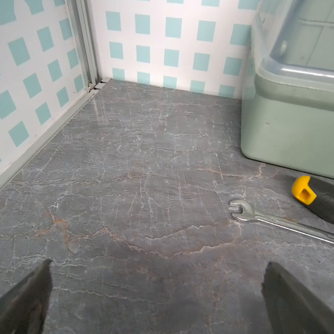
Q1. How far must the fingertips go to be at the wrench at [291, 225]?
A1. 17.5 centimetres.

